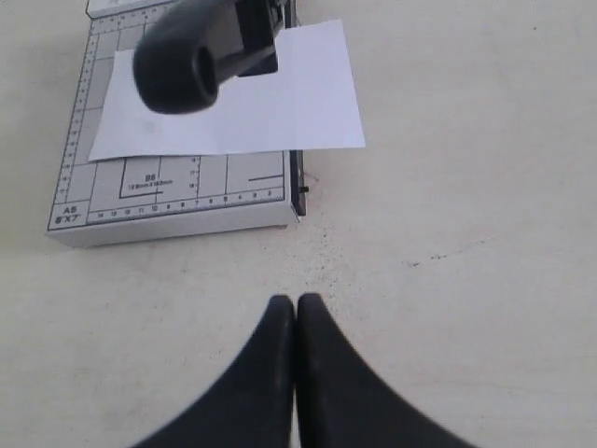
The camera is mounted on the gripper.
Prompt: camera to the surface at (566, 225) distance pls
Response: Approx. 27.9 centimeters

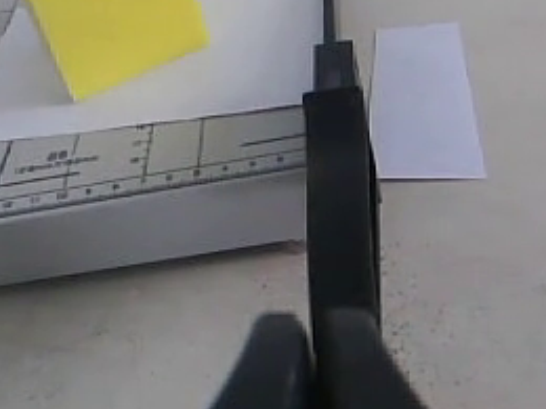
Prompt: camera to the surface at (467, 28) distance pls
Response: Approx. 46.0 centimeters

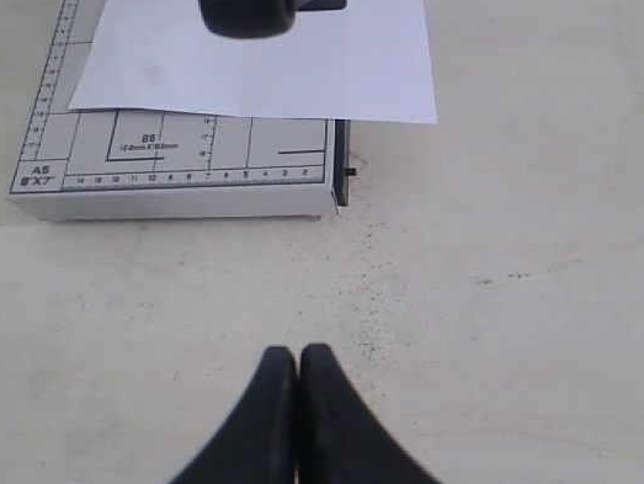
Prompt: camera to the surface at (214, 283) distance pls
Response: Approx. 31.8 centimeters

